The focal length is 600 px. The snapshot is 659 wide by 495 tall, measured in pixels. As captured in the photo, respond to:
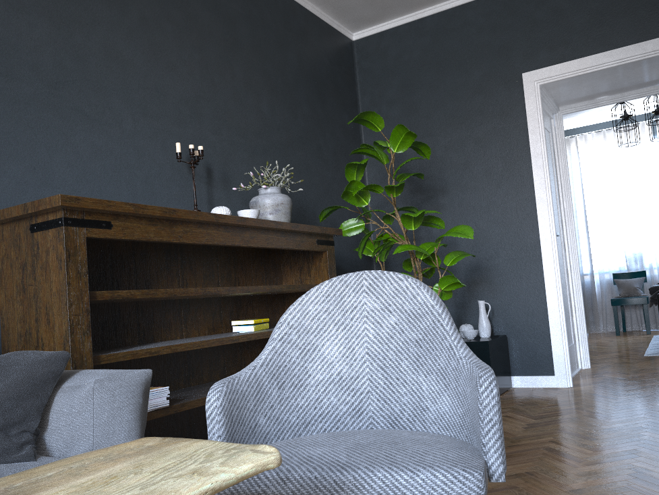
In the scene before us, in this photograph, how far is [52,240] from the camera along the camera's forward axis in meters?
2.08

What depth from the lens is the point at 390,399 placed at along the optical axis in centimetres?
151

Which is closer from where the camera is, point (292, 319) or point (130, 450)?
point (130, 450)

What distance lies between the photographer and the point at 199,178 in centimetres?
330

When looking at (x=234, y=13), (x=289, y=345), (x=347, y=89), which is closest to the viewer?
(x=289, y=345)

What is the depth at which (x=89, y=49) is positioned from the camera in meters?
2.76

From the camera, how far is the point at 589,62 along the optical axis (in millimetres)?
4180

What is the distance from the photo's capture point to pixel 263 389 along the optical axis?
57.7 inches

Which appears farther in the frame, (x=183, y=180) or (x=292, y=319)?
(x=183, y=180)

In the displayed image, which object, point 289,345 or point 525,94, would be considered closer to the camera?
point 289,345

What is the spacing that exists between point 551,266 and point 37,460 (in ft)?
12.0

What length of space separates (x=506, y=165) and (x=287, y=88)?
172 centimetres

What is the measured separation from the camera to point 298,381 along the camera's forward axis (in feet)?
4.99

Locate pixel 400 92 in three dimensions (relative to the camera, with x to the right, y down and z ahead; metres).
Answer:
(0.58, -1.27, 4.94)

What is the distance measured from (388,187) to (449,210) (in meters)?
1.17

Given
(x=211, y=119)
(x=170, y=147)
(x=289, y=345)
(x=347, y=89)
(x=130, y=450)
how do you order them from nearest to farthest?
(x=130, y=450)
(x=289, y=345)
(x=170, y=147)
(x=211, y=119)
(x=347, y=89)

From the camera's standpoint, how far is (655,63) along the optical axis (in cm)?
430

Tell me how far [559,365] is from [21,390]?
11.9 ft

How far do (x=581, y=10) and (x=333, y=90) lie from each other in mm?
1867

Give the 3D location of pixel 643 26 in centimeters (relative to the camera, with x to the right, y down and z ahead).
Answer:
(210, -148, 405)

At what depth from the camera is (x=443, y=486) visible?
1105 mm

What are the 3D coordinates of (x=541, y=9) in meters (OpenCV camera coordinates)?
(1.54, -1.72, 4.39)

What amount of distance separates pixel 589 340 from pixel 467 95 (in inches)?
163
